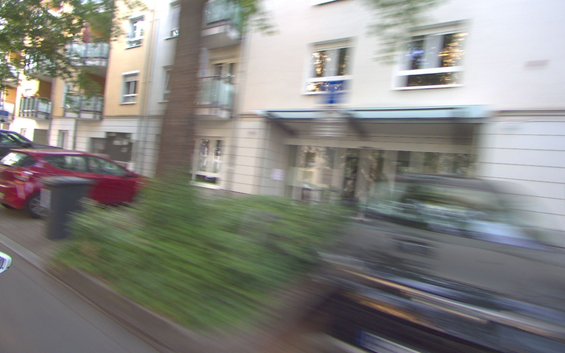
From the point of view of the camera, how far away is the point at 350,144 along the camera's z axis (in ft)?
32.9

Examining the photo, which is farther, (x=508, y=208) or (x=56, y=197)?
(x=56, y=197)

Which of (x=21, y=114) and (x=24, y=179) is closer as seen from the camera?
(x=24, y=179)

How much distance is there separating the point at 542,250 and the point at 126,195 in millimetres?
8501

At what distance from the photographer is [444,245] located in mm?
2319

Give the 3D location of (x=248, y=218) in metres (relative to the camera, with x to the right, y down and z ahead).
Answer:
(-0.51, 0.48, 4.23)

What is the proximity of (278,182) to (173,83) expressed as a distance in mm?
7834

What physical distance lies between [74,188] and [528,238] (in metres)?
6.34

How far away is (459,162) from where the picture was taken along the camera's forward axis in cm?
1048

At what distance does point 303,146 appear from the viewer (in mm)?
10914

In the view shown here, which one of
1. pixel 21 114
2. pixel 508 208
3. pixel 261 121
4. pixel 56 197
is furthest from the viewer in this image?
pixel 21 114

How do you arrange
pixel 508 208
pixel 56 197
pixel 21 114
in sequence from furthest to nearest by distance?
1. pixel 21 114
2. pixel 56 197
3. pixel 508 208

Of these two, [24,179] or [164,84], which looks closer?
[164,84]

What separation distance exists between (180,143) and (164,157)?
0.26 m

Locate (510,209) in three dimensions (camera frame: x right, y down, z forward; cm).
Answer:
(262, 28, 335)

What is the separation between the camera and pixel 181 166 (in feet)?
11.7

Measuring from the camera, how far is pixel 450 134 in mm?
8366

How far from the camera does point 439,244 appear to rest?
2.33 metres

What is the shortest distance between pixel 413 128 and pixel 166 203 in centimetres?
710

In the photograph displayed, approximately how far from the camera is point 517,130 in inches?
259

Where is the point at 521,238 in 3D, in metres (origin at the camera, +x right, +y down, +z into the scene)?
(2.08, 0.46, 2.54)

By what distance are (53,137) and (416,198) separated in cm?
2311

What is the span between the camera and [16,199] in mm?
5842
